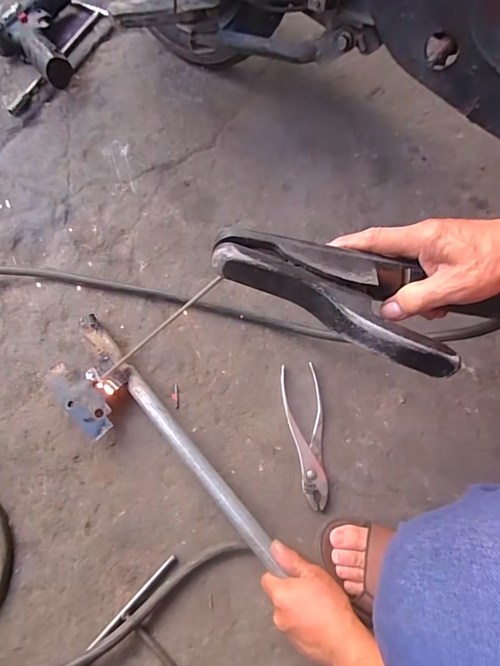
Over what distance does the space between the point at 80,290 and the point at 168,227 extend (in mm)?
166

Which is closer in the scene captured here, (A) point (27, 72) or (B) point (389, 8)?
(B) point (389, 8)

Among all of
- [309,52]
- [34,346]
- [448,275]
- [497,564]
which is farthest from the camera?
[309,52]

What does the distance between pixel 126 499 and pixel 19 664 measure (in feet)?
0.713

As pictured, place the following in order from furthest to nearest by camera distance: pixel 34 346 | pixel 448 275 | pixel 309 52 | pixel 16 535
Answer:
1. pixel 309 52
2. pixel 34 346
3. pixel 16 535
4. pixel 448 275

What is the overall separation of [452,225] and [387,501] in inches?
14.15

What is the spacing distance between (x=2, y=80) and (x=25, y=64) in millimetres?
51

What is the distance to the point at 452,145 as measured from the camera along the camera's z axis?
749mm

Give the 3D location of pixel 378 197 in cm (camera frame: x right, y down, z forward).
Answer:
(20.6, -21.6, 69.8)

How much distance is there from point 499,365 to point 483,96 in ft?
1.139

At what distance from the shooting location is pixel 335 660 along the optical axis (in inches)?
14.33

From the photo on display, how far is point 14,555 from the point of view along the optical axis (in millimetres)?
457

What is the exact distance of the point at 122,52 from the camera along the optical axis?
78.1 cm

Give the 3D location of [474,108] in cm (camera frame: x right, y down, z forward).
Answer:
(25.0, -24.9, 50.3)

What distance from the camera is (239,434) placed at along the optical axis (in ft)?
1.760

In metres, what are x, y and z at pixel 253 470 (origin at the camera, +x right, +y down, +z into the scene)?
(0.004, 0.184, 0.520)

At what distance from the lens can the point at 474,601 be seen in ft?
0.475

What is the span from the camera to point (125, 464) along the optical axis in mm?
510

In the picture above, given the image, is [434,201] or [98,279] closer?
[98,279]

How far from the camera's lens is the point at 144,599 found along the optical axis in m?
0.444

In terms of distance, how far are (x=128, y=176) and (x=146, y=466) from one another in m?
0.466

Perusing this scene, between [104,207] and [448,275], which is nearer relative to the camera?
[448,275]

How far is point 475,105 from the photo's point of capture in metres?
0.498
